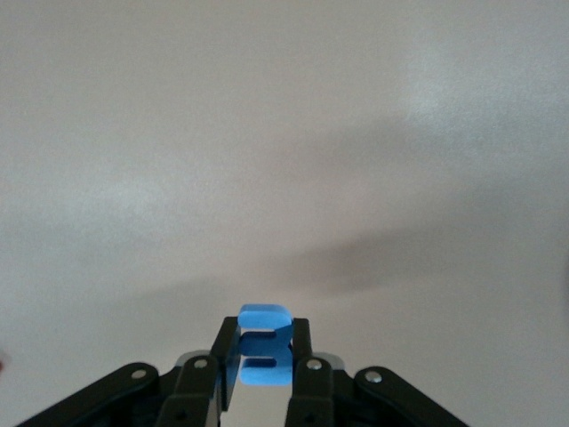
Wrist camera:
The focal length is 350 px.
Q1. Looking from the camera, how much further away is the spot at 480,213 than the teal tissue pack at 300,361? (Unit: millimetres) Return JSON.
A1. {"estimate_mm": null}

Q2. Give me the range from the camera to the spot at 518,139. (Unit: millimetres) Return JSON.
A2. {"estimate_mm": 242}

